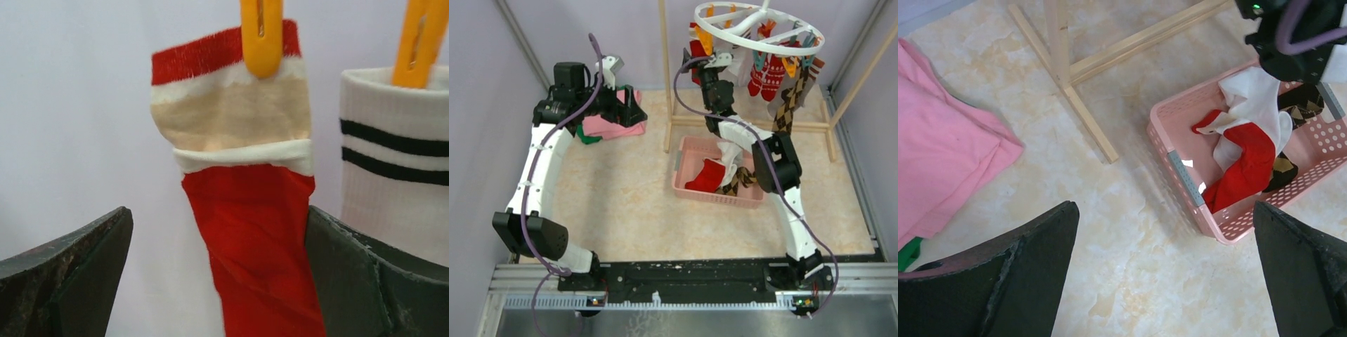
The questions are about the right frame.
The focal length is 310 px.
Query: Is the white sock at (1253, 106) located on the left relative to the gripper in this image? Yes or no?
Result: no
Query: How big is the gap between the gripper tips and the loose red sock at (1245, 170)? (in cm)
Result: 31.8 centimeters
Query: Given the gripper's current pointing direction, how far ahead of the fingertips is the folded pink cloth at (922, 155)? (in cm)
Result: 16.5 centimeters
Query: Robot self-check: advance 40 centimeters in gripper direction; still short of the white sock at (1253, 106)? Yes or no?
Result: no
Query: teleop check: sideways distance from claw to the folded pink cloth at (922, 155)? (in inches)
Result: 11.4 inches to the left
